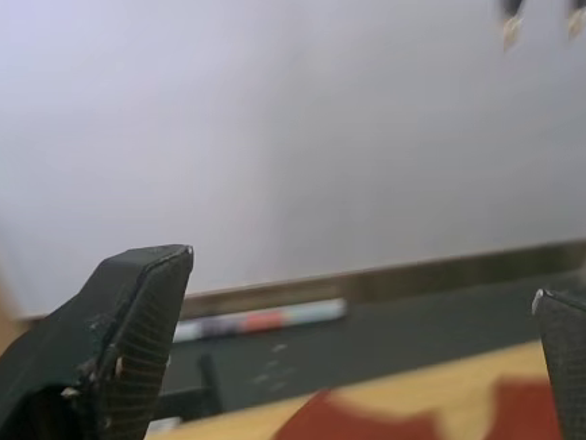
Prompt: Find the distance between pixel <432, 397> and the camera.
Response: 0.329 m

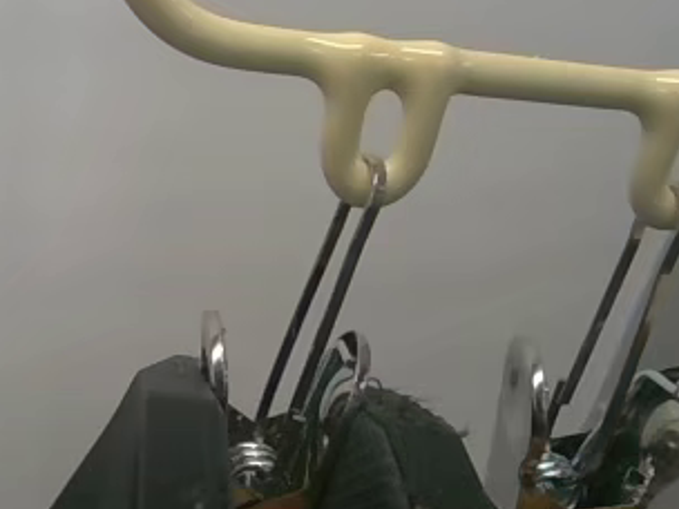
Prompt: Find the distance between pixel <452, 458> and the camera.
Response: 0.084 m

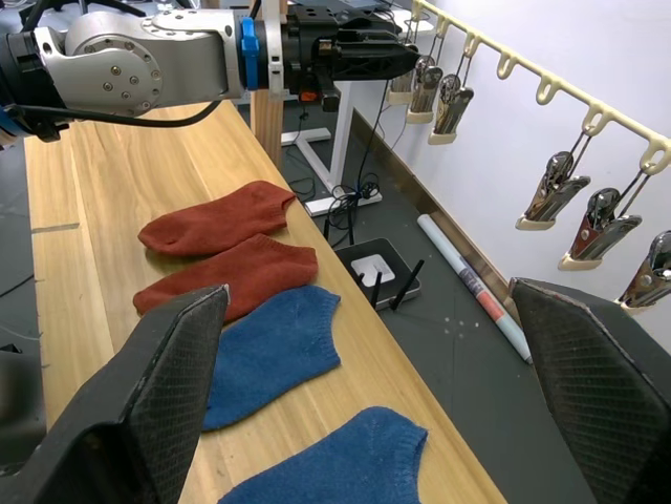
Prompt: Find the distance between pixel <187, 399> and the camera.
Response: 0.077 m

